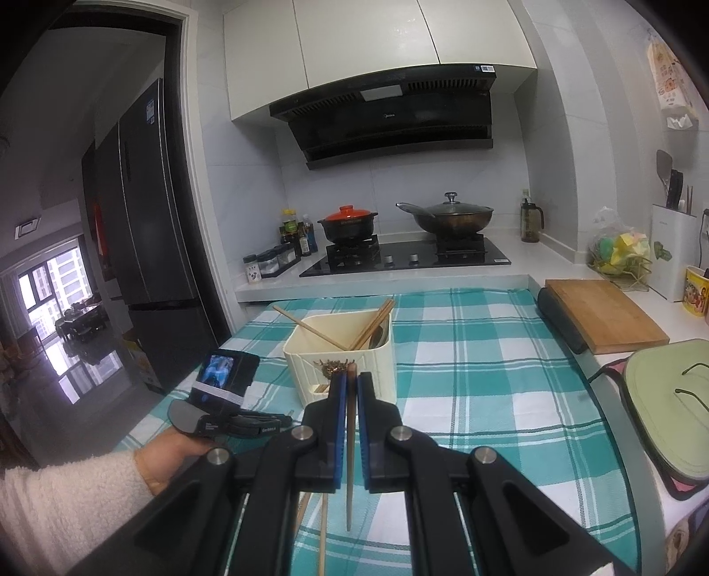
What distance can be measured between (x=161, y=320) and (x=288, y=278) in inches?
30.12

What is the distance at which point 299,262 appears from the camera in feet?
3.975

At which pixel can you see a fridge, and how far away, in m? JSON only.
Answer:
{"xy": [146, 244], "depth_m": 0.978}

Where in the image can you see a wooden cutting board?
(603,310)

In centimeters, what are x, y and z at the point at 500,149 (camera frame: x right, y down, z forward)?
(69.4, -72.3, 96.2)

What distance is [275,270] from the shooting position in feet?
3.531

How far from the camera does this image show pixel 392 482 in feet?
0.203

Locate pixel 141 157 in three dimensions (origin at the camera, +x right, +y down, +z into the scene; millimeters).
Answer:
(-917, -654, 796)

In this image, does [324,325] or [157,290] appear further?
[157,290]

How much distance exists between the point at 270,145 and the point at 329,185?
385mm

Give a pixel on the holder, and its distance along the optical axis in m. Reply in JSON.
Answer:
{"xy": [341, 355], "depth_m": 0.360}

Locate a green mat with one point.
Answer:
(669, 399)

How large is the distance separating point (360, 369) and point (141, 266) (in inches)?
50.88

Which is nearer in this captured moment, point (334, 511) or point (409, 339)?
point (334, 511)

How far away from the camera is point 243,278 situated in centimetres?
103.0

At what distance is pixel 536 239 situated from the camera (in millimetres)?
962

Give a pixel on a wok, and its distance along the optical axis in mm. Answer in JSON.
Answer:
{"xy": [448, 217], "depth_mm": 827}

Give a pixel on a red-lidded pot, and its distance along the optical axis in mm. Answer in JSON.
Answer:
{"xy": [350, 222], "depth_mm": 991}

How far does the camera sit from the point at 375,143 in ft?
3.420

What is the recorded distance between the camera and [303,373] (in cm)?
38.6

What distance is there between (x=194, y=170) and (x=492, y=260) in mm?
1056

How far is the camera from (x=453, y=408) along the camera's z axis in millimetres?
375

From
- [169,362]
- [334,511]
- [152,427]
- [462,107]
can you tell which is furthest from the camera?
[169,362]
